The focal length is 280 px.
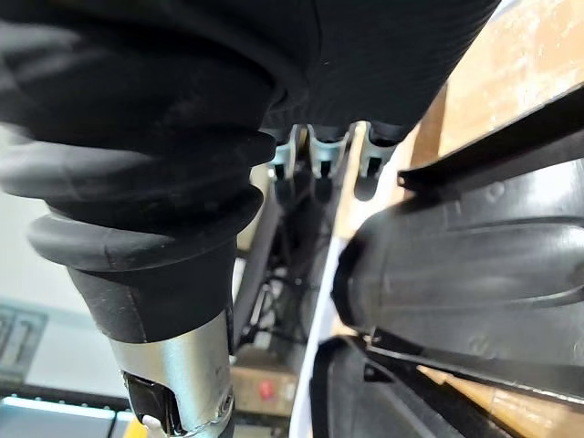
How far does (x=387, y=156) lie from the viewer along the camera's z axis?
0.136 m

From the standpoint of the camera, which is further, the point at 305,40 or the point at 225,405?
the point at 225,405

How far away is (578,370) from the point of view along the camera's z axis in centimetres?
11.4

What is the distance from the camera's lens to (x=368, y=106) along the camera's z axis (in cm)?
8.1

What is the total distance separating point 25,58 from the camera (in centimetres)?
3.5

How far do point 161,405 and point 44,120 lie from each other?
0.066 m

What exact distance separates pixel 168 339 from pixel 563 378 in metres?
0.166

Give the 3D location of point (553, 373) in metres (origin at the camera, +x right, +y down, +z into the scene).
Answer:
(0.123, 0.065, 0.125)

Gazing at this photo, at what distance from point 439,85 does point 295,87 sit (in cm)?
4.3

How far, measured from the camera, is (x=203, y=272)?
60mm

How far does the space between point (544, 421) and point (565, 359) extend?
0.032 metres

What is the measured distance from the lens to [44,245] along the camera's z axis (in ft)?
0.160

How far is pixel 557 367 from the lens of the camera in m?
0.123

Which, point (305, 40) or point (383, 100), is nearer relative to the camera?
point (305, 40)

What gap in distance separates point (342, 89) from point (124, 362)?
0.283 ft

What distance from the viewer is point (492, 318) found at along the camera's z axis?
162 millimetres

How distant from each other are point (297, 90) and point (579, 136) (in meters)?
0.168

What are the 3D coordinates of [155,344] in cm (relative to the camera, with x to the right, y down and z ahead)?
(-2.9, 2.5, 6.1)

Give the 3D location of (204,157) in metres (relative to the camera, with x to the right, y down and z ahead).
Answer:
(-0.014, -0.013, 0.049)

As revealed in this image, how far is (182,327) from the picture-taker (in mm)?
63
